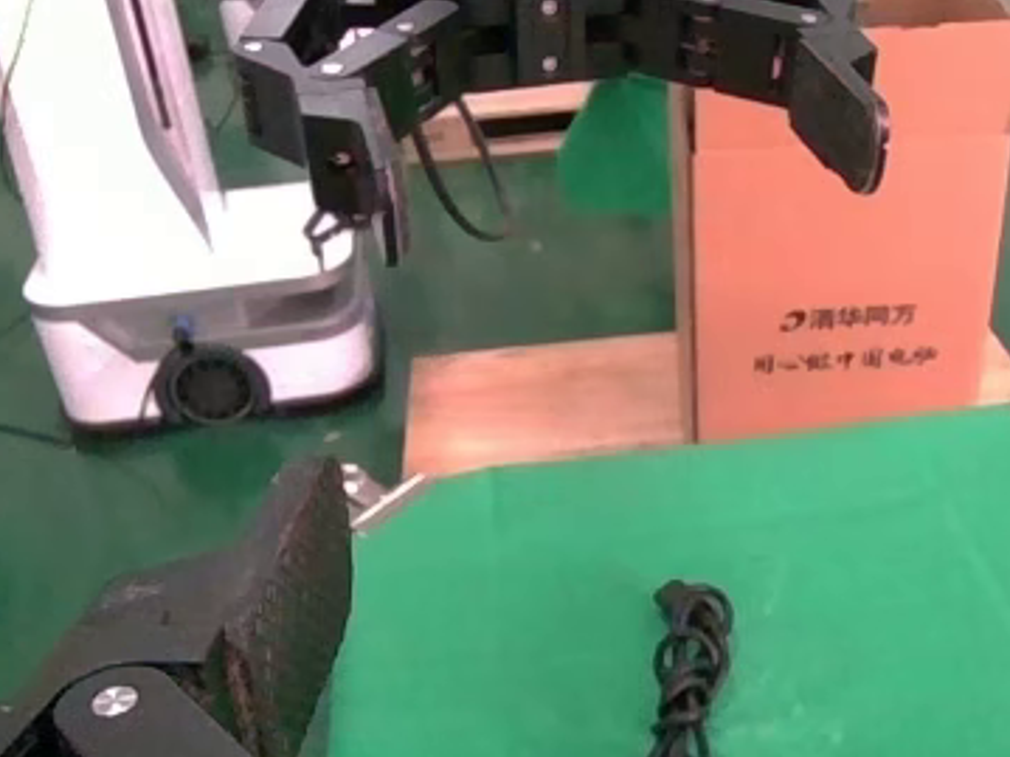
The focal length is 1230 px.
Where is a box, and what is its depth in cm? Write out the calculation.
Location: (831, 277)
Opposite edges: (678, 206), (1006, 192)
Size in pixels = sqrt((1006 - 678)**2 + (206 - 192)**2) = 328 px
Physical size ~ 38.5 cm
Distance from the camera = focal length * physical size / size in pixels = 1230 * 38.5 / 328 = 144.4 cm
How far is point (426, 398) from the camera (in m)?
2.102
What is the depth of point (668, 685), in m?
0.756
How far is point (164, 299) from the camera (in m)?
2.012
